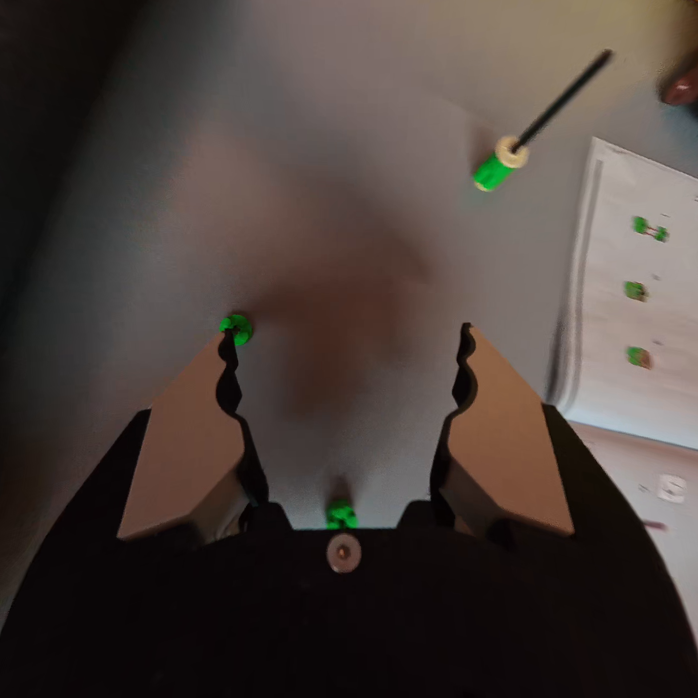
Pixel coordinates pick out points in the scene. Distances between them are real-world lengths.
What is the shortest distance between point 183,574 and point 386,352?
0.443 feet

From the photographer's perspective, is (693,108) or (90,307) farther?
(693,108)

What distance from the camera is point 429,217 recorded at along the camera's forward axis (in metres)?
0.18

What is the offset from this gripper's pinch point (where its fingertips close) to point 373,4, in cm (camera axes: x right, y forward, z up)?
(1.7, 2.9, 20.1)

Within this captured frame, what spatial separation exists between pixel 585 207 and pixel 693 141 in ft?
0.38

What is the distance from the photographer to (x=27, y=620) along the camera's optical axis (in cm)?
4.6

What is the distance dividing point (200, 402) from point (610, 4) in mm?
380

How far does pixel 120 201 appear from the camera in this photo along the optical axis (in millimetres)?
149

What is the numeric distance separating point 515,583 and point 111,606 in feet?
0.21

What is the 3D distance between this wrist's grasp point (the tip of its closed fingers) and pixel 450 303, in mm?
69

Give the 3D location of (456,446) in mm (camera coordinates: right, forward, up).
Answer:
(27, 73, -24)

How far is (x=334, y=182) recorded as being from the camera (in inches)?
6.70

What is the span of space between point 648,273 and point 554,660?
26.0 centimetres

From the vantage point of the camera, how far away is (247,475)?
7.1 centimetres

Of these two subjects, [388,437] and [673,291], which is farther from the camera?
[673,291]

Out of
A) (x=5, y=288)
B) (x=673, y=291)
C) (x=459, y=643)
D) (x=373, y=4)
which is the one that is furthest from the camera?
(x=673, y=291)

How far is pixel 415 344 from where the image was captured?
0.17 metres

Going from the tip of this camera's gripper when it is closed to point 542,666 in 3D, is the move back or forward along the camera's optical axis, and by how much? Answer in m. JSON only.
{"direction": "back", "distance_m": 0.114}

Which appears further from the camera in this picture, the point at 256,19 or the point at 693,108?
the point at 693,108

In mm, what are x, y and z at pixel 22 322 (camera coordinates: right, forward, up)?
(-154, 138, 12)

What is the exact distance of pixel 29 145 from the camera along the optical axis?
0.12 metres

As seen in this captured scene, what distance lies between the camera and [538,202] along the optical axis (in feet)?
0.63

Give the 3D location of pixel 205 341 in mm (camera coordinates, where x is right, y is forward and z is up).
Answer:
(-74, 152, 4)

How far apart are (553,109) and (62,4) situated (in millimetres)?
226

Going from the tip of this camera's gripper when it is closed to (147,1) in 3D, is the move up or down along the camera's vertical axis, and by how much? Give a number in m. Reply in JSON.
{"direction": "up", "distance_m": 0.169}

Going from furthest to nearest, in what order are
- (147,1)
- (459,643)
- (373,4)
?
(373,4)
(147,1)
(459,643)

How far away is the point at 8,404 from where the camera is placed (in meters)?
0.14
